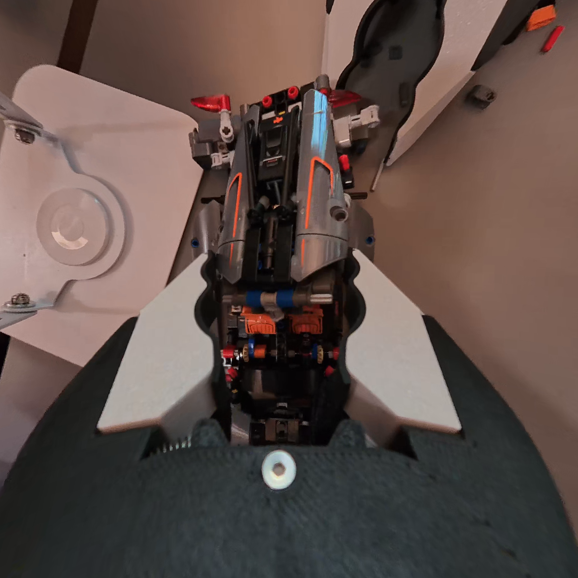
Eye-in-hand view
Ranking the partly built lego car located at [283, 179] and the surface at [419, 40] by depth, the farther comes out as the surface at [419, 40].
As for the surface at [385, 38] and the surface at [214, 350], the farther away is the surface at [385, 38].
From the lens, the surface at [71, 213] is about 0.210 meters away.
